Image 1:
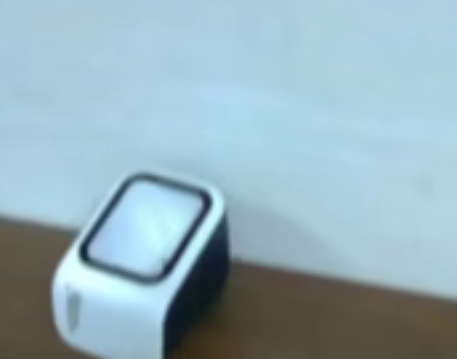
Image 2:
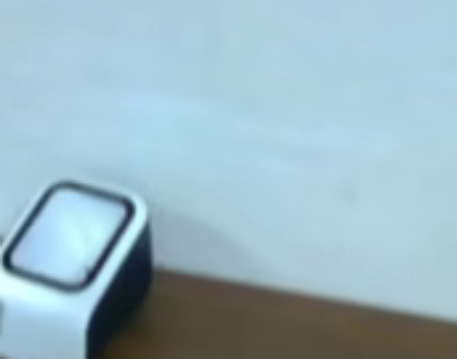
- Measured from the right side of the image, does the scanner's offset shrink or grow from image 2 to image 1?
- shrink
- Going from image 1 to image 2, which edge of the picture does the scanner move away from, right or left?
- right
